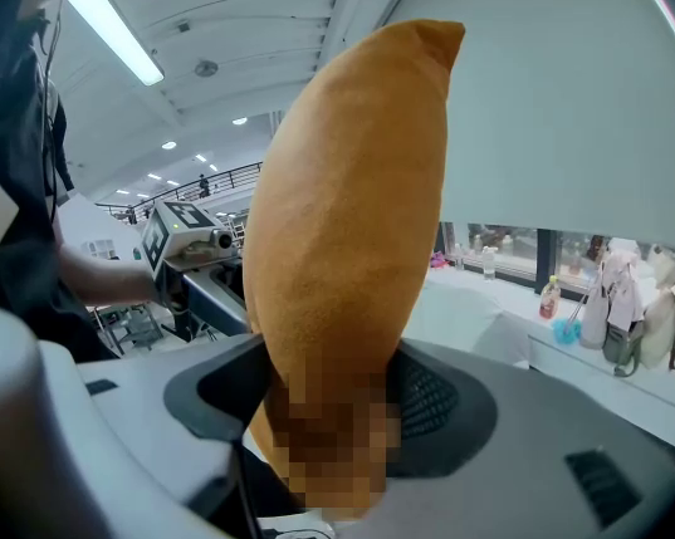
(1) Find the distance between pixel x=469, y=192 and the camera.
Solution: 108.1 centimeters
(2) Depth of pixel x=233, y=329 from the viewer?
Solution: 14.9 centimeters
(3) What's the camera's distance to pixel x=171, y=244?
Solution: 16.0 centimeters
